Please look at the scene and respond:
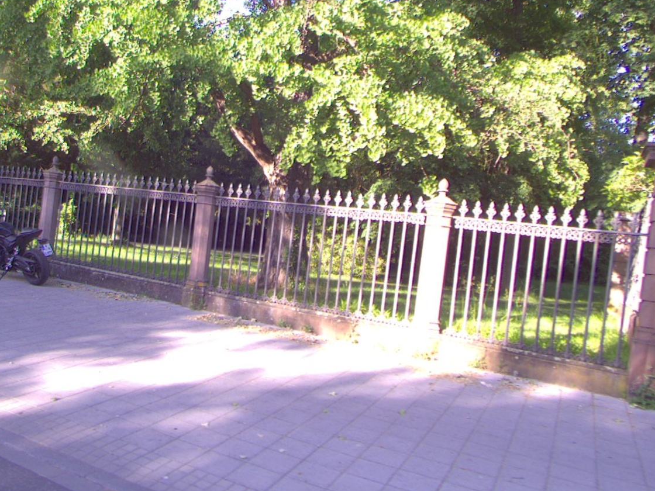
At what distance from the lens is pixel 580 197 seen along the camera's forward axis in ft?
33.2

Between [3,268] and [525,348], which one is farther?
[3,268]

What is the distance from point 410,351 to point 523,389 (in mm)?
1427

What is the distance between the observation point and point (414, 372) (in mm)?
6928

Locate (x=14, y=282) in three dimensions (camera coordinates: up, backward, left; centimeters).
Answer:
(-63, -950, 553)

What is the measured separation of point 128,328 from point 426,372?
12.3 ft

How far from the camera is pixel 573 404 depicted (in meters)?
6.42

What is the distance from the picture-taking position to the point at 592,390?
7019mm

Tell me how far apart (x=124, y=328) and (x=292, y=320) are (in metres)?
2.45

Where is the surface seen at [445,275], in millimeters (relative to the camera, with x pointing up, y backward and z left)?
(-366, -7781, -1478)

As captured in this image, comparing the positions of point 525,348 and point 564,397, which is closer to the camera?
point 564,397

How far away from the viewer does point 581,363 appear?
23.2ft

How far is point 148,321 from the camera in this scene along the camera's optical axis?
25.6ft

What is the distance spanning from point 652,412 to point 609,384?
20.7 inches

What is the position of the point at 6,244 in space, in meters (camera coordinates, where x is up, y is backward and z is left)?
(0.03, -9.21, 5.50)

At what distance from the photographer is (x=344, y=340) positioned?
8.10 metres

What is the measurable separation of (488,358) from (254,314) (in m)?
3.30

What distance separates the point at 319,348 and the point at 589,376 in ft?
10.1

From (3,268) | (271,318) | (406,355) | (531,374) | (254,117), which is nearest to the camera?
(531,374)

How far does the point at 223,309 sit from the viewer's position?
351 inches

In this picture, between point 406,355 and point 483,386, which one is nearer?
point 483,386

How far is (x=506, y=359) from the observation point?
24.2 feet

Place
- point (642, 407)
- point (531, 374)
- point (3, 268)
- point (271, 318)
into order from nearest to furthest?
point (642, 407)
point (531, 374)
point (271, 318)
point (3, 268)
